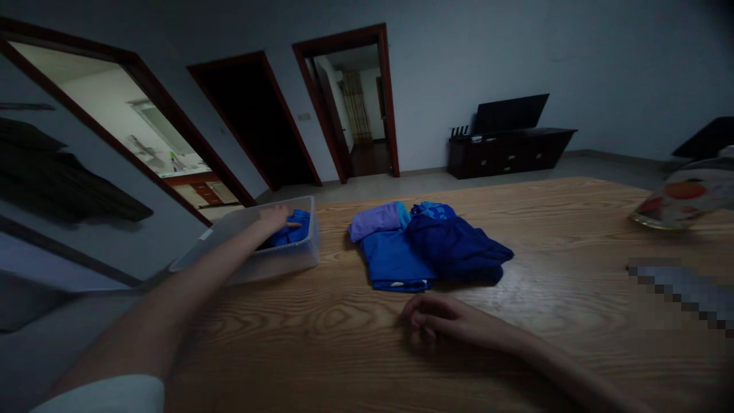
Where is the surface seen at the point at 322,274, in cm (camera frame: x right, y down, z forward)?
(-10.1, 23.1, 44.0)

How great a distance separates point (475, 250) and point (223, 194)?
3.68m

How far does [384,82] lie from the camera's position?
1.97 meters

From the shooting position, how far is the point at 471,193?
0.73 m

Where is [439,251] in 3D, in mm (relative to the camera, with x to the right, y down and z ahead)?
(160, 128, 370)

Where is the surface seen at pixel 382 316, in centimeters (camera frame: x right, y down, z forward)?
(3.6, 27.8, 33.1)

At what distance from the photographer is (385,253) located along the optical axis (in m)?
0.44

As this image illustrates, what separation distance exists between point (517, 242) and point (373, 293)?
1.307 ft

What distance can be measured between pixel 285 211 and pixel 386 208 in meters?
0.30

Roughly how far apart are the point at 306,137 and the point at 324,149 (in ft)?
0.97

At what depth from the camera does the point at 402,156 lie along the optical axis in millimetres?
2567

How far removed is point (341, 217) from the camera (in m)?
0.69

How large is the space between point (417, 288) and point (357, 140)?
6.05 meters

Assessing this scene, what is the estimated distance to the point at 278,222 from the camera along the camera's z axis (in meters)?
0.45

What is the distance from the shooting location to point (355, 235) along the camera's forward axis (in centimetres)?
50.2

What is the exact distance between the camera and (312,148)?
251.3 centimetres

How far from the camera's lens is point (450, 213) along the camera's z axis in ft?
1.77

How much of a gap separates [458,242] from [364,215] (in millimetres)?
274
